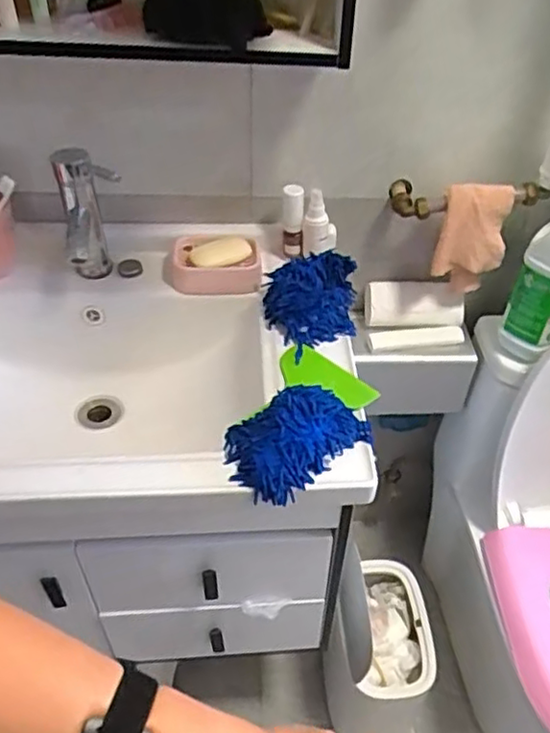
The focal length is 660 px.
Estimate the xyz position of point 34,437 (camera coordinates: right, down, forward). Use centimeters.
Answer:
(-33.6, 10.1, 95.1)

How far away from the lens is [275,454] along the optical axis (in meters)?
0.701

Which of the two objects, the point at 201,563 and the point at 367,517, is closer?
the point at 201,563

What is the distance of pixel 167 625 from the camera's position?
92.9cm

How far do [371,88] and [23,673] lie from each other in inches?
31.43

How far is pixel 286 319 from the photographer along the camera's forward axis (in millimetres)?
885

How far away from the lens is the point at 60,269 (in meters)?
1.025

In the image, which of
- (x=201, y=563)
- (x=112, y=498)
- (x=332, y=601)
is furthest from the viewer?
(x=332, y=601)

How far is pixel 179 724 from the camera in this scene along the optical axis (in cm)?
34.0

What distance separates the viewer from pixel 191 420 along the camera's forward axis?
1.079m

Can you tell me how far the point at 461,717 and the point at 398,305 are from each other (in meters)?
0.810

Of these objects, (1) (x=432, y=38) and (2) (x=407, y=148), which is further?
(2) (x=407, y=148)

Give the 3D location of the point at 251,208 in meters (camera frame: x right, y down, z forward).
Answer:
(-0.034, -0.234, 1.022)

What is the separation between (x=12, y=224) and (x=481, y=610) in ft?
3.678

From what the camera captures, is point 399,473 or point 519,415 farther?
point 399,473

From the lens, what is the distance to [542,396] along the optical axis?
3.241 feet

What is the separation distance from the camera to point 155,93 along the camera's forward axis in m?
0.836

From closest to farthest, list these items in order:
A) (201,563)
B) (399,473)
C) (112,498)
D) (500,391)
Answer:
(112,498)
(201,563)
(500,391)
(399,473)

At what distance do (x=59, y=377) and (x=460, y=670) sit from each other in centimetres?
94.0

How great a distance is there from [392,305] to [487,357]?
0.592 ft

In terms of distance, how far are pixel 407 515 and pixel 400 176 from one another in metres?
0.800

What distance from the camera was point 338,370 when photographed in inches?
32.59

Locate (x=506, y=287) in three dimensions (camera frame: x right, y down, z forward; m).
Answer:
(0.370, -0.126, 1.053)
